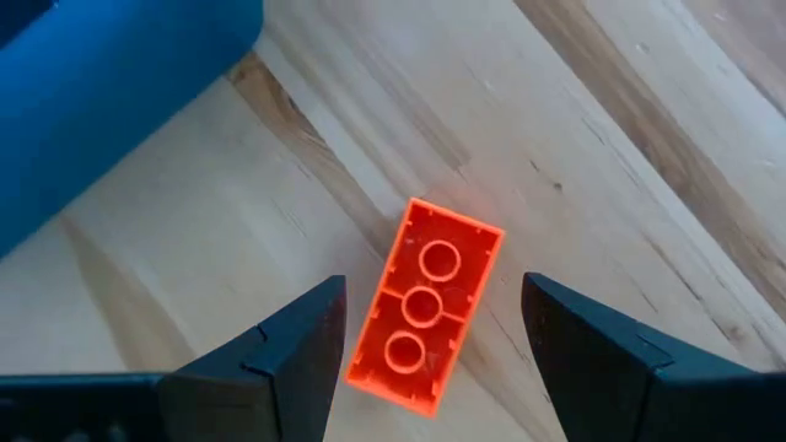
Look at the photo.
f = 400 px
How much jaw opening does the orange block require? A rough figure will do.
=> about 31mm
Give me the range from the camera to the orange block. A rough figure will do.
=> about 129mm
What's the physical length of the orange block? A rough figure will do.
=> about 63mm
